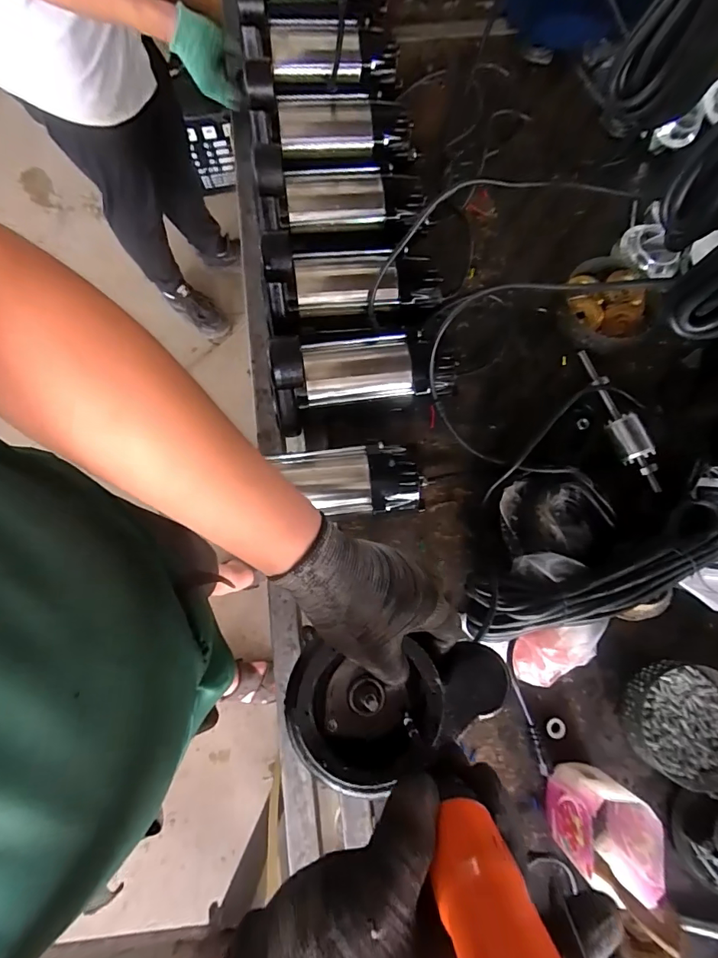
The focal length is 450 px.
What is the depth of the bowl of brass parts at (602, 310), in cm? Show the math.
Edge pixels: (608, 256), (608, 353)
Physical size ≈ 14.5 cm
Size in pixels = 353 − 256 = 97 px
Distance from the camera = focal length × physical size / size in pixels = 450 × 14.5 / 97 = 67.3 cm
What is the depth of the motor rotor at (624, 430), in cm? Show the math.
Edge pixels: (580, 349), (660, 493)
Physical size ≈ 22.7 cm
Size in pixels = √((660 − 580)² + (493 − 349)²) = 165 px
Distance from the camera = focal length × physical size / size in pixels = 450 × 22.7 / 165 = 61.9 cm
